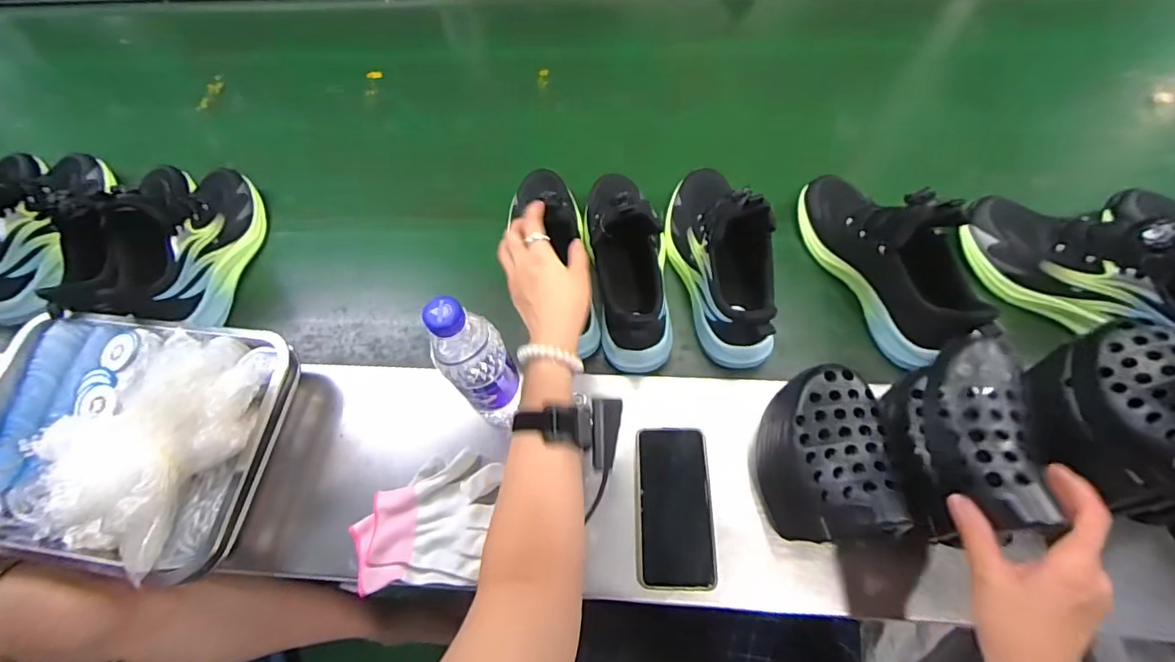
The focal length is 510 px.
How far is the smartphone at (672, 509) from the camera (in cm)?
52.4
